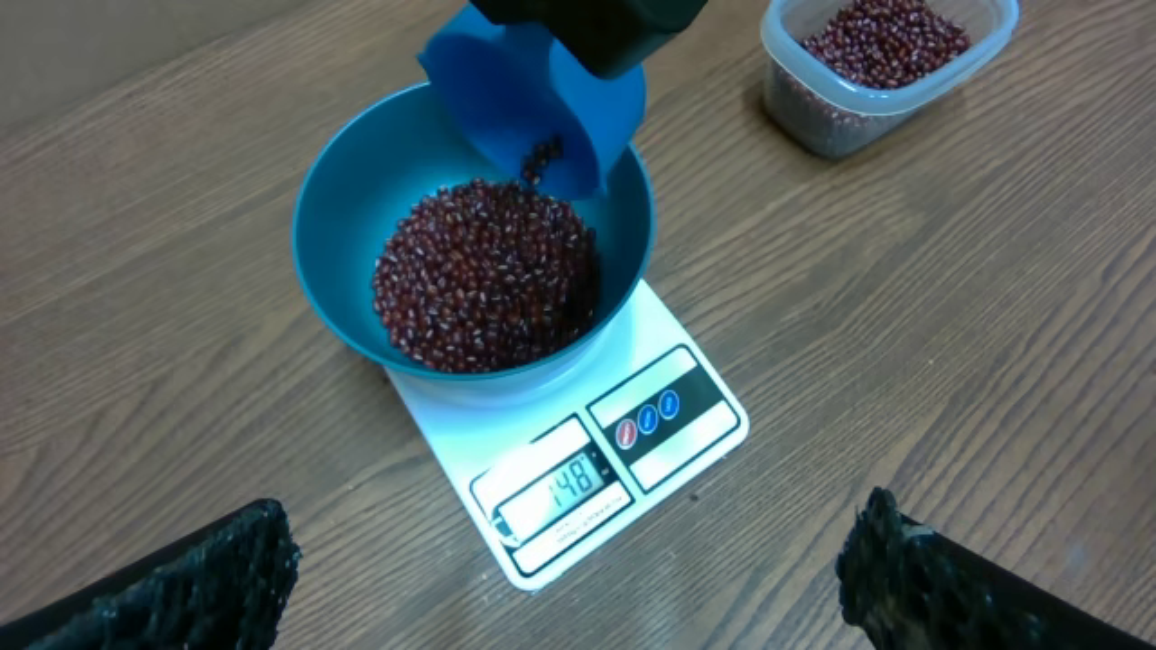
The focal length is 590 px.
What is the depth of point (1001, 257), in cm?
38.2
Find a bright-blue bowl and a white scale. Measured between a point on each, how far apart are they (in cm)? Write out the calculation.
Bright-blue bowl: at (400, 154), depth ≈ 31.9 cm
White scale: at (568, 443), depth ≈ 31.0 cm
Difference across the image ≈ 18.0 cm
Depth difference = 31.9 - 31.0 = 0.9 cm
Distance = sqrt(difference across the image^2 + depth difference^2) = sqrt(18.0^2 + 0.9^2) = 18.0 cm
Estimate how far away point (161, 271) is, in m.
0.37
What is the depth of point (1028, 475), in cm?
32.5
